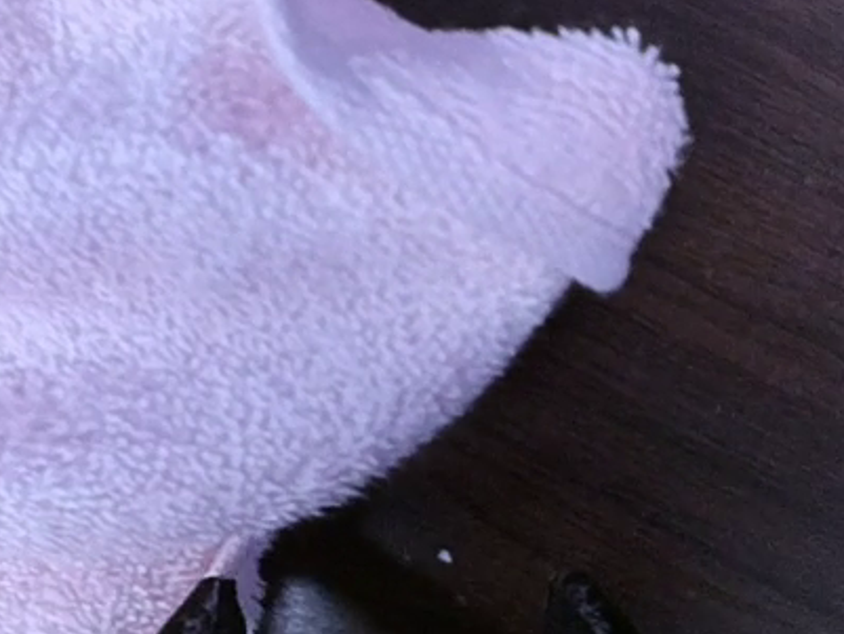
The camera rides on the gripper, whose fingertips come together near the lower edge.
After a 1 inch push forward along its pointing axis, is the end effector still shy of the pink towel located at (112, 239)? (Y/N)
N

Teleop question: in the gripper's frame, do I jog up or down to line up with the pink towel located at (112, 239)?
up

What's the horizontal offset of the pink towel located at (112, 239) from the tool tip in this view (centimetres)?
left by 3.5 centimetres

